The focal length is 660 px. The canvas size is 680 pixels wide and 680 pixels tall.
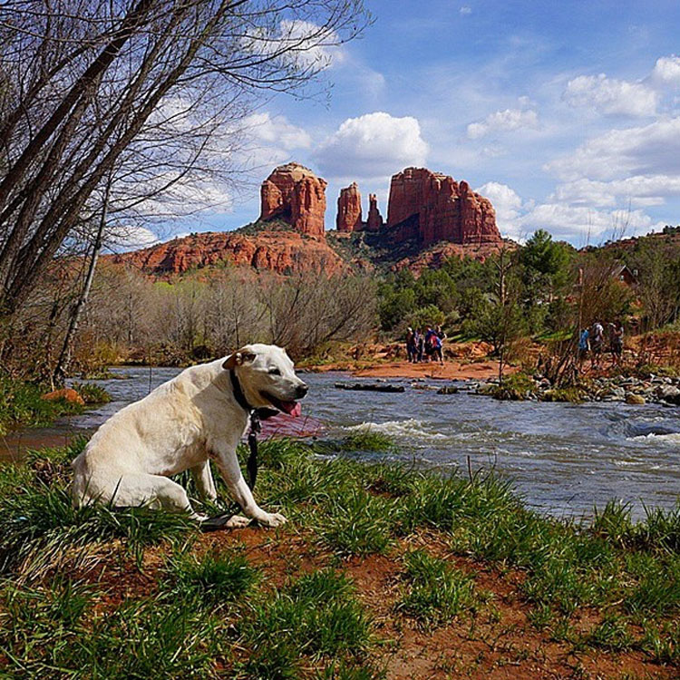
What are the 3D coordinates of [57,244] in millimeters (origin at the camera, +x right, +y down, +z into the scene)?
(-3516, -1191, 8203)

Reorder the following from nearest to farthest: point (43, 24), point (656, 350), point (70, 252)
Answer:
point (43, 24) < point (70, 252) < point (656, 350)

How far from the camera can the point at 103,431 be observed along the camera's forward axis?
12.3ft

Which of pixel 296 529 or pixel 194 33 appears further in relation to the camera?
pixel 194 33

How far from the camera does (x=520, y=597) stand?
3584mm

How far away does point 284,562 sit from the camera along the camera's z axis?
3645mm

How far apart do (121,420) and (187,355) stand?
119 ft

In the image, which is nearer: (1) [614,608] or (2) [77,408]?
(1) [614,608]

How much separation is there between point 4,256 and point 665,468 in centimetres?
941

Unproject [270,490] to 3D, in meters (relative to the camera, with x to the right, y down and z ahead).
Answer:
(-0.51, 1.12, 4.89)

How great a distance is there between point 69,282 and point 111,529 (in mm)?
12408

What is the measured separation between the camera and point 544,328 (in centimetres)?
4206

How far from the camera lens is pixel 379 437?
10523 millimetres

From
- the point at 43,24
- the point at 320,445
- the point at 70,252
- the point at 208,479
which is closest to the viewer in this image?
the point at 208,479

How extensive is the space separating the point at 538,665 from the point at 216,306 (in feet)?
134

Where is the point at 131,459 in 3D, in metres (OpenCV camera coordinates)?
(-1.16, 0.66, 3.67)

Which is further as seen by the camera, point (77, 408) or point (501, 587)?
point (77, 408)

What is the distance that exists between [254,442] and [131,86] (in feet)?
17.6

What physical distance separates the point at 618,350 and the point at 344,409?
48.8ft

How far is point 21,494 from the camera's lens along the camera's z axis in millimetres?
4273

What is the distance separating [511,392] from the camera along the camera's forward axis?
20375 millimetres

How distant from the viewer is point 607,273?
20062mm

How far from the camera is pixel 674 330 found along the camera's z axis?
32438 mm
